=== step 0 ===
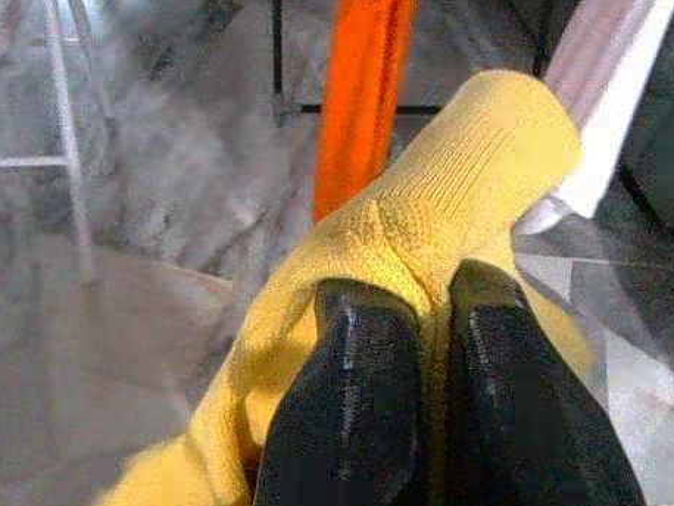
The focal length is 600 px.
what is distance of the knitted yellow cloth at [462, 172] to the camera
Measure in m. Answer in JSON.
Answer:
{"value_m": 0.088}
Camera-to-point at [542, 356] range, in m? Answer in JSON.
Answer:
{"value_m": 0.065}
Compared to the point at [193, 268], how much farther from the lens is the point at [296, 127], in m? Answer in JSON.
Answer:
{"value_m": 0.236}
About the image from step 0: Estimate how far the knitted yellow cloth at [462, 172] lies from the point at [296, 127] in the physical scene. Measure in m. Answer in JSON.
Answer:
{"value_m": 1.114}
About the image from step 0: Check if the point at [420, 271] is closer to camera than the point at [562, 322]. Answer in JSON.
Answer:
{"value": true}
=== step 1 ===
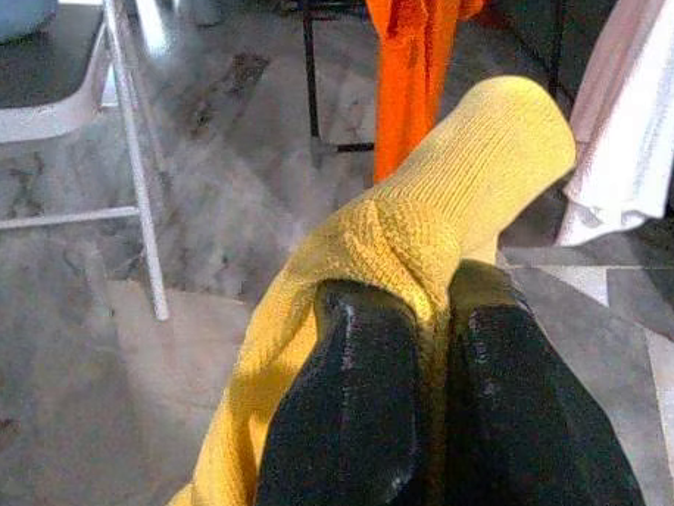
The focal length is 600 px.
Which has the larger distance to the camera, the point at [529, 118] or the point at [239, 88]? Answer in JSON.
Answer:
{"value": "point at [239, 88]"}
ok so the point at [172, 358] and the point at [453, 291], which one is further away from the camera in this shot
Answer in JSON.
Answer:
{"value": "point at [172, 358]"}
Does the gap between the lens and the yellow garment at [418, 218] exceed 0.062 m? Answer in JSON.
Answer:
{"value": true}
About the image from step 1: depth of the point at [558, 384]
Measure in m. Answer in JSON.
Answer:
{"value_m": 0.062}
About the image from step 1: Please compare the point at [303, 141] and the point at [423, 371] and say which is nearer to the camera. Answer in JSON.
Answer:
{"value": "point at [423, 371]"}
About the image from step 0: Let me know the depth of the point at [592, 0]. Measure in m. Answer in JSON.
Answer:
{"value_m": 0.669}
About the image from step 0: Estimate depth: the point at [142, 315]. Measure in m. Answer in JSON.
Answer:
{"value_m": 0.880}
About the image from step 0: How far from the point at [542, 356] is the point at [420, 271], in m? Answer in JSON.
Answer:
{"value_m": 0.020}
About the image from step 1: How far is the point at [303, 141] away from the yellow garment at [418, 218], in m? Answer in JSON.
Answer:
{"value_m": 1.252}
